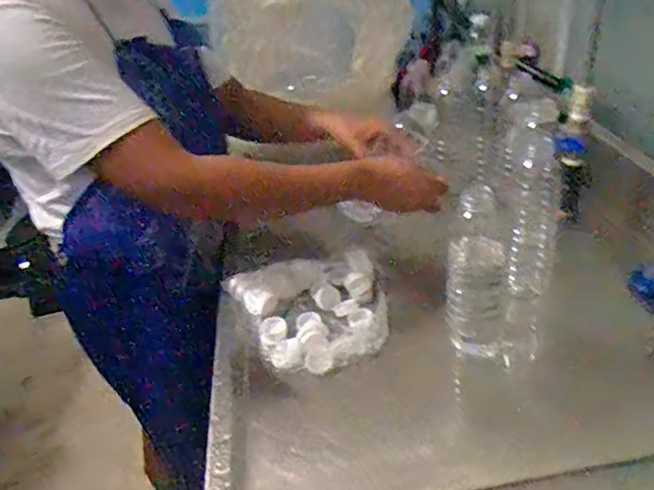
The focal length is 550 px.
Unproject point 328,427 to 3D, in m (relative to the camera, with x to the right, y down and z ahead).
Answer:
(0.002, 0.191, 0.577)

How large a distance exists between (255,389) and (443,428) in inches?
8.21

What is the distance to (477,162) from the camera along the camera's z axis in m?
0.90

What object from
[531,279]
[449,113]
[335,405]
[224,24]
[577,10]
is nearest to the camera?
[335,405]

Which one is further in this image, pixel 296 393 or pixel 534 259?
pixel 534 259

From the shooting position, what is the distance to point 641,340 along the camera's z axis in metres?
0.65

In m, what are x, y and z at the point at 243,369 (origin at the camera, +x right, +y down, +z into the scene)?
(-0.097, 0.144, 0.639)

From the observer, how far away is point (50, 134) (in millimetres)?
653

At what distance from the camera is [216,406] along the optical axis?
600 millimetres

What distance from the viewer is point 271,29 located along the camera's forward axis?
118.2 cm

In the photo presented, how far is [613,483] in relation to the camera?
489 mm

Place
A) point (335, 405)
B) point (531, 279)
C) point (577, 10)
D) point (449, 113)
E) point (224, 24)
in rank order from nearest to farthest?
point (335, 405)
point (531, 279)
point (449, 113)
point (577, 10)
point (224, 24)

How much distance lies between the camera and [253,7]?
1118 mm

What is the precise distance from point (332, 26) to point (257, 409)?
93.4cm

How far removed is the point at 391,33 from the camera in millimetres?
1205

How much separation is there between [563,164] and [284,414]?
0.52 m

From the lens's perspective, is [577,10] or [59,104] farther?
[577,10]

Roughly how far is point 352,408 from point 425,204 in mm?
324

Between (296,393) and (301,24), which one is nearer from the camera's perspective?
(296,393)

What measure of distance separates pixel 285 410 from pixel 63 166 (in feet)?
1.32

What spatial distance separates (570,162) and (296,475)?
0.56m

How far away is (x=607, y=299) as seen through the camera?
67.3cm

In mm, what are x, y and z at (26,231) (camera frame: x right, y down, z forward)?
(-456, -20, 841)
